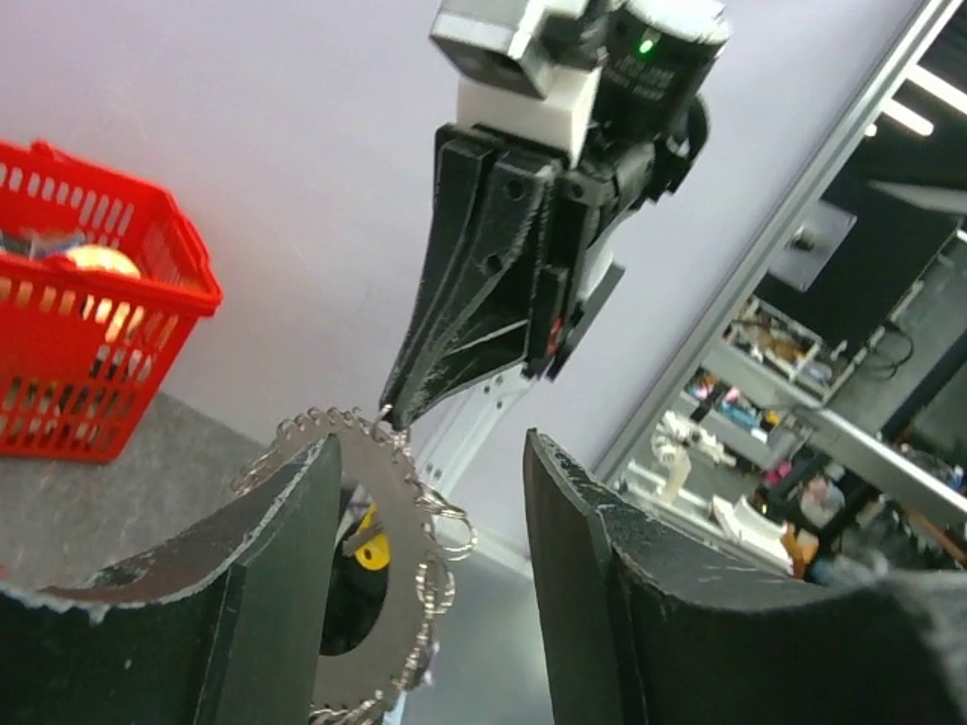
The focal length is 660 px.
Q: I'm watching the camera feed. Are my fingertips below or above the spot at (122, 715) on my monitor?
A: The fingertips appear above the spot at (122, 715) in the image.
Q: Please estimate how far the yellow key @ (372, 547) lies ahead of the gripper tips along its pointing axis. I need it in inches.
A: Depth-wise, along the approach, the yellow key @ (372, 547) lies in front of the fingers by 1.8 in.
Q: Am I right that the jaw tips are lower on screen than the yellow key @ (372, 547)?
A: No.
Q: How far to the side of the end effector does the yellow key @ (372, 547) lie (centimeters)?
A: For the fingers to line up with the yellow key @ (372, 547), the hand should shift 2.9 cm left.
